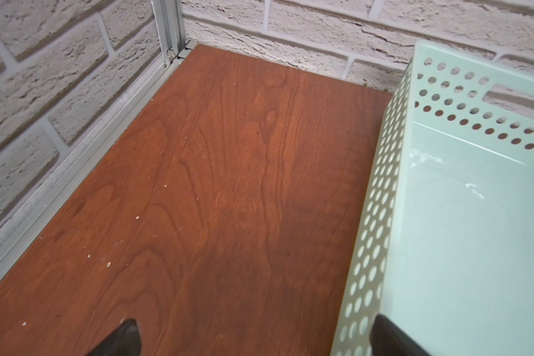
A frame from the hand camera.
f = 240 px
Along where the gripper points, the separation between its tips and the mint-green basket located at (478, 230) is 12.6 centimetres.
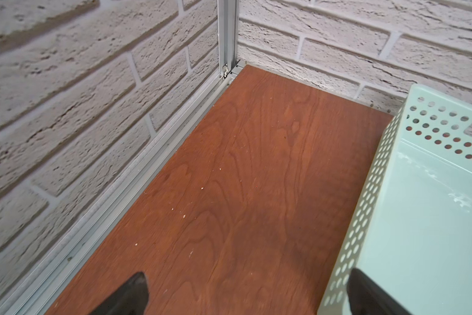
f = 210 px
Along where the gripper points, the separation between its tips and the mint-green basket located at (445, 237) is 12.8 centimetres.
